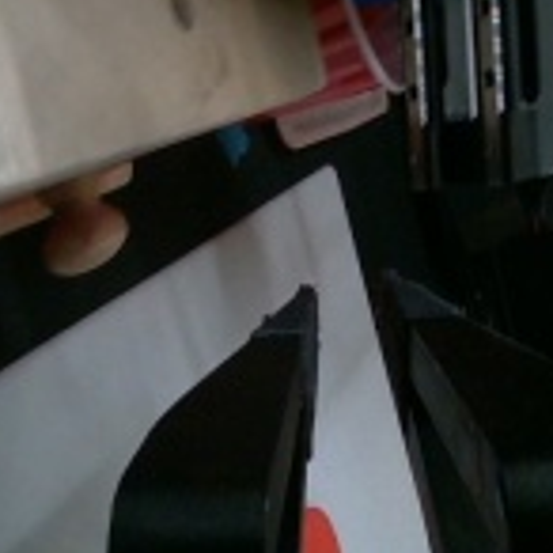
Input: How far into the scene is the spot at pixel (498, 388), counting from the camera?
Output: 0.086 meters, roughly.
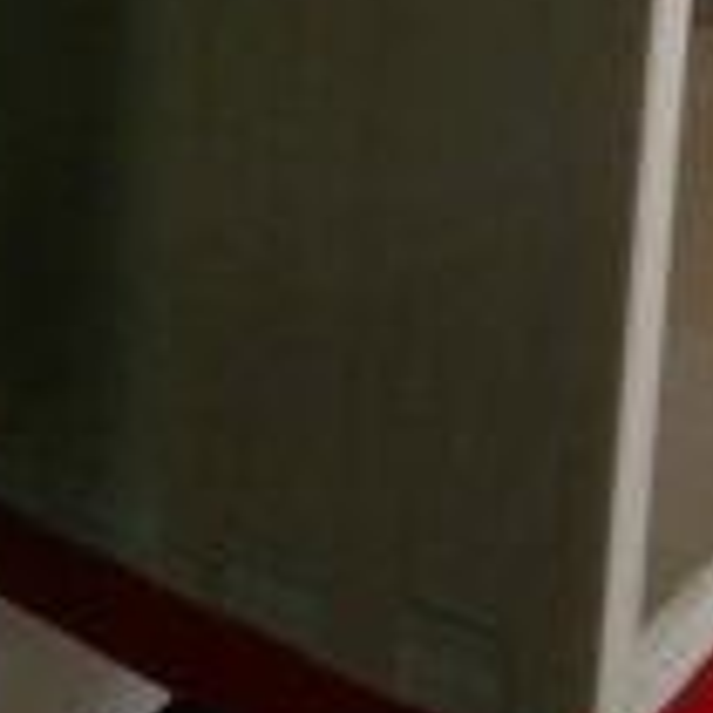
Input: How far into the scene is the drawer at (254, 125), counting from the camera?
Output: 0.071 meters, roughly.
